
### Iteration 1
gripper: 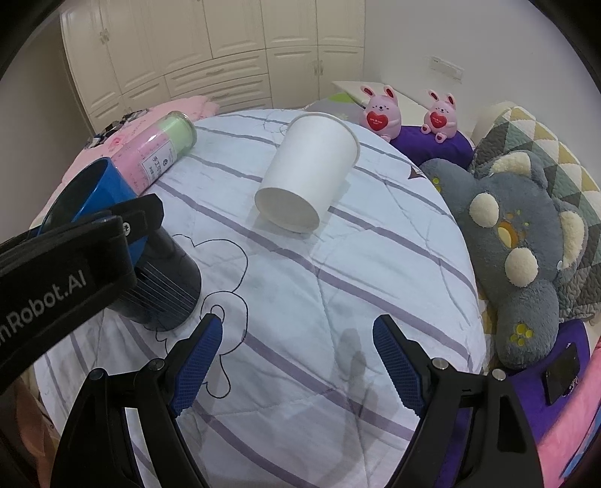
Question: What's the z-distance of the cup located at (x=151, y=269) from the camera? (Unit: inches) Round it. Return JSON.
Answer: {"result_in": 4}

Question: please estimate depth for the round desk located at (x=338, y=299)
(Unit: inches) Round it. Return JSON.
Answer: {"result_in": 6}


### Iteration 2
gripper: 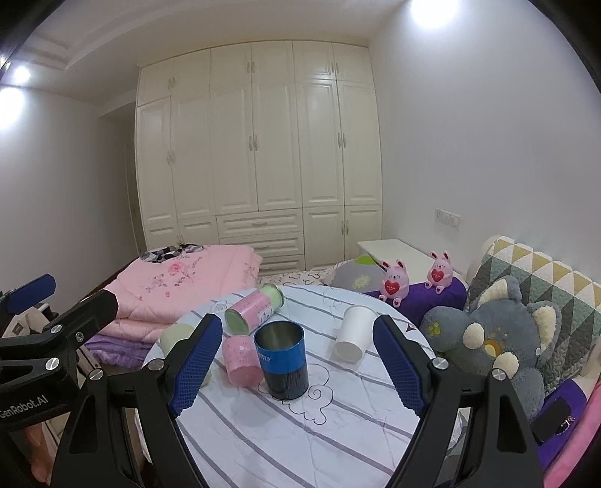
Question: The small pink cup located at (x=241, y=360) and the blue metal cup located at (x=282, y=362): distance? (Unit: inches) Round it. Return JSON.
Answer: {"result_in": 3}

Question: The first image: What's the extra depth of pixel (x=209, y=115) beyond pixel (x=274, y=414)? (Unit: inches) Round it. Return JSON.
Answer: {"result_in": 37}

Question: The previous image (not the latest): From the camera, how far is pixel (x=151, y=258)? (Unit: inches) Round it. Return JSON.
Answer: {"result_in": 4}

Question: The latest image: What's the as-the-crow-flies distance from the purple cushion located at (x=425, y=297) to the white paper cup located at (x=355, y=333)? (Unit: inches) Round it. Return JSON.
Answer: {"result_in": 23}

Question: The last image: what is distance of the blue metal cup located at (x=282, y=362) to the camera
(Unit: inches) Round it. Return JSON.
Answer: {"result_in": 10}

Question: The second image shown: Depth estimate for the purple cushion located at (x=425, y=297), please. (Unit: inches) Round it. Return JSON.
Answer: {"result_in": 31}

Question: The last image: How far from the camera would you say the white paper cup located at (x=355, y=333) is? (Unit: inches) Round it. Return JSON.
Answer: {"result_in": 14}

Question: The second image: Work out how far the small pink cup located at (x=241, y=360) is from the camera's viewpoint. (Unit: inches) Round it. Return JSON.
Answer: {"result_in": 12}

